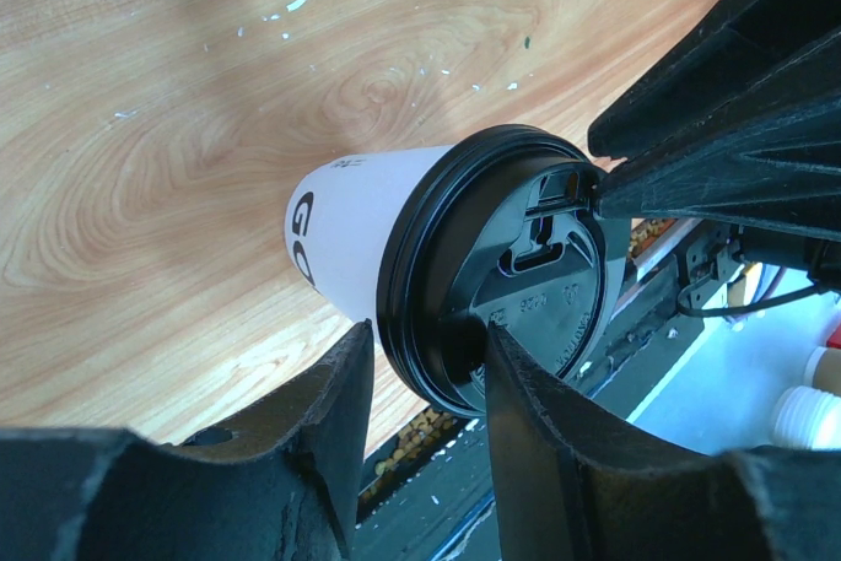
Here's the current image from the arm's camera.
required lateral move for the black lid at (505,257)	right
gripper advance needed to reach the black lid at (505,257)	12 millimeters
